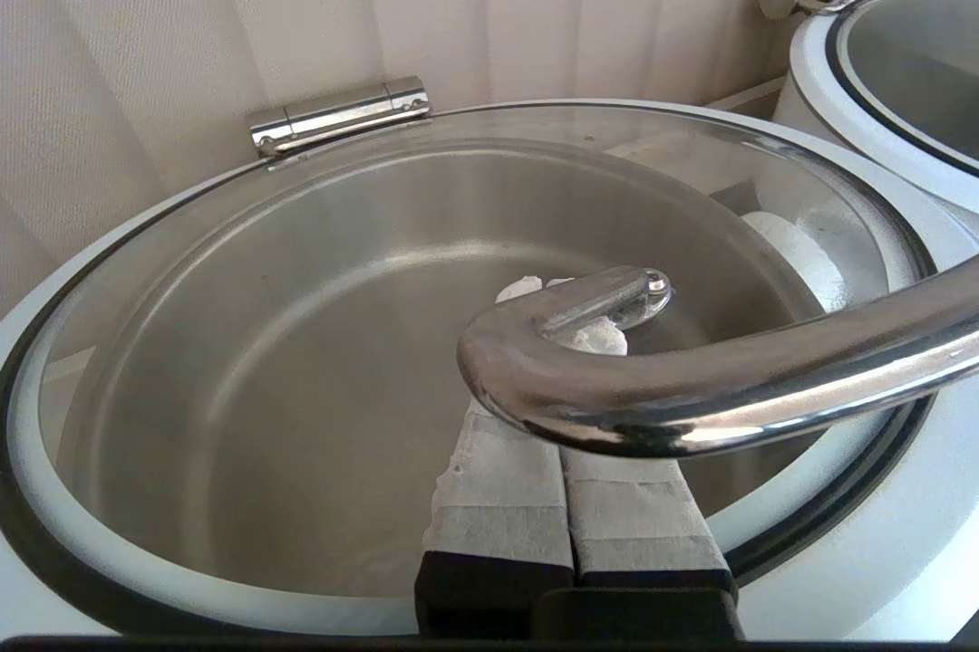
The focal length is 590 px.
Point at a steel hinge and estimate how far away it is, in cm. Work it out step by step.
Pixel: (339, 113)
Endpoints: (249, 138), (427, 94)
Apparent size = √((427 − 249)² + (138 − 94)²) = 183 px
Real size ≈ 11.4 cm
Distance = focal length × real size ÷ apparent size = 590 × 11.4 ÷ 183 = 36.8 cm
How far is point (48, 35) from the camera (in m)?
0.29
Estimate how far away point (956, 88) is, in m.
0.46
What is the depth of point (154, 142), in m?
0.35
